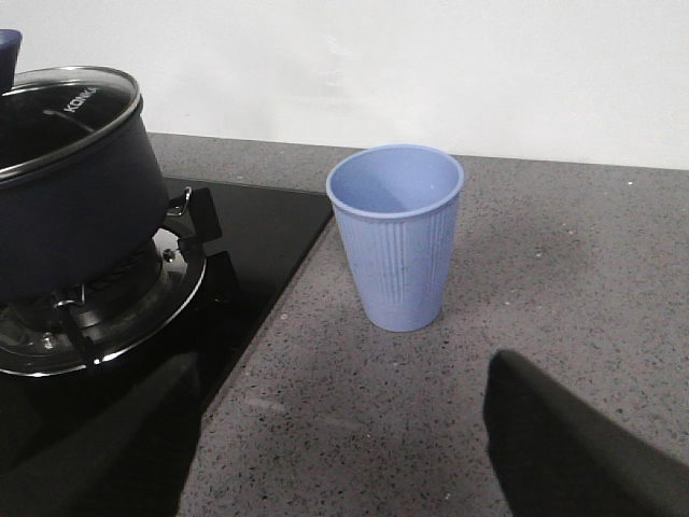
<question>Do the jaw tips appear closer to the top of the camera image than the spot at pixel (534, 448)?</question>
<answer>yes</answer>
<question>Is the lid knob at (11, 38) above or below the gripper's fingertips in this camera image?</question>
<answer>above</answer>
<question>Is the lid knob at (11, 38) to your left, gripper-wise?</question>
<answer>yes</answer>
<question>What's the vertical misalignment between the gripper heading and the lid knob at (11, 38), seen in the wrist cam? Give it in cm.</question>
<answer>up by 7.7 cm</answer>
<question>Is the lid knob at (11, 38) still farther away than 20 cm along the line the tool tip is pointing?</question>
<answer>yes</answer>
